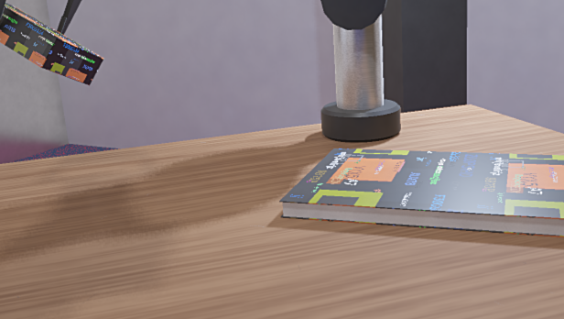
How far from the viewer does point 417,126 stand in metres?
0.793

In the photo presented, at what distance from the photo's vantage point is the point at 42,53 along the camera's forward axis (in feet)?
2.464

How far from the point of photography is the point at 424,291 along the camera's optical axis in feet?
1.273

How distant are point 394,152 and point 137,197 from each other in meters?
0.252

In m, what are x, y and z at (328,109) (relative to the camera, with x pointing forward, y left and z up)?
(0.754, -0.055, 0.059)

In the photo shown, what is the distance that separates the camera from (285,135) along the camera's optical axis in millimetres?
793

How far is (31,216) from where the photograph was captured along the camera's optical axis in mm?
567

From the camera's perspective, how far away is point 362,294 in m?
0.389

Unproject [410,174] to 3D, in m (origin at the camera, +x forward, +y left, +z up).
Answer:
(0.561, -0.114, -0.013)

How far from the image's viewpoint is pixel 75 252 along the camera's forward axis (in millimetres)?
483

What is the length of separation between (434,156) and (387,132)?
0.425 ft

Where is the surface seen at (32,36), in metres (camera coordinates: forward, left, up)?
(0.759, 0.296, 0.146)

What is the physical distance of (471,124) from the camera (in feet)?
2.569

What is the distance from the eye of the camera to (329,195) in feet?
1.714
